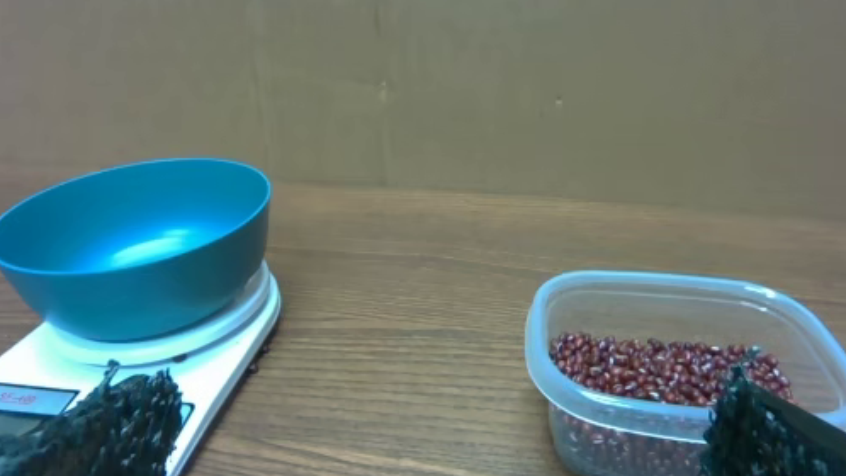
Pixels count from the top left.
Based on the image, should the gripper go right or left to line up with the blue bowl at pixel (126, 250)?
left
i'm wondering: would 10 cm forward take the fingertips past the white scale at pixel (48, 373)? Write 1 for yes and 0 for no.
0
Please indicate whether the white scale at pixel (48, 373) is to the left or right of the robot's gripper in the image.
left
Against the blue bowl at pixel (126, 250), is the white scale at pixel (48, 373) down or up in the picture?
down
